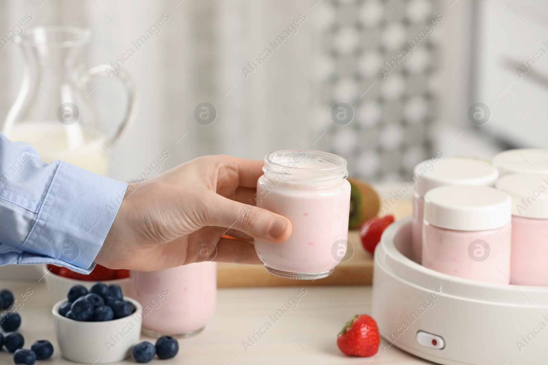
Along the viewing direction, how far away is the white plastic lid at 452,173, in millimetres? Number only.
664
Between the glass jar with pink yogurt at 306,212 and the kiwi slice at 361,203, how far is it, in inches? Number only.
11.6
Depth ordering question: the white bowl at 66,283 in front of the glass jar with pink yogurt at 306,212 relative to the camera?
Nope
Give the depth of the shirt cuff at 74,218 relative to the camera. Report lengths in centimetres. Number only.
56.5
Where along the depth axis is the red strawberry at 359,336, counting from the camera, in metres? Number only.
0.599
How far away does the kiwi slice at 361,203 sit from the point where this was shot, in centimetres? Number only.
83.6
